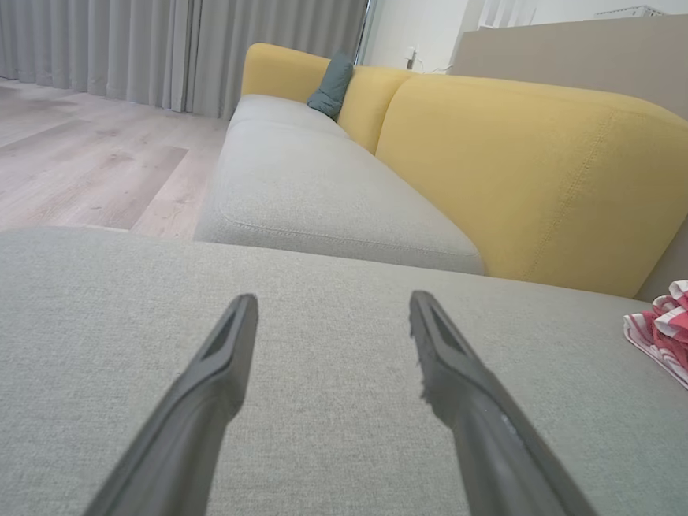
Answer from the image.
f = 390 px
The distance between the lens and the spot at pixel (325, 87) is 2.43 metres.
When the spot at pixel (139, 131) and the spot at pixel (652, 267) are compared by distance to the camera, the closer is the spot at pixel (652, 267).
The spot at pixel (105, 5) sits 2.97 metres from the camera.
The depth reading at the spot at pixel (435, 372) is 0.08 metres.
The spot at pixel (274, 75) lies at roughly 2.69 metres from the camera.
